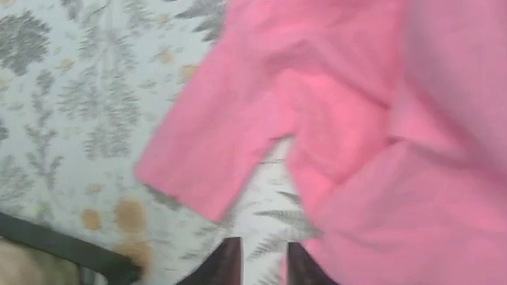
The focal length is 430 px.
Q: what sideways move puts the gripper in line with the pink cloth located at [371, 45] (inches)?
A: right: 3.3 inches
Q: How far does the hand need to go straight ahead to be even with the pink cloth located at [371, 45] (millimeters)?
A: 235 millimeters
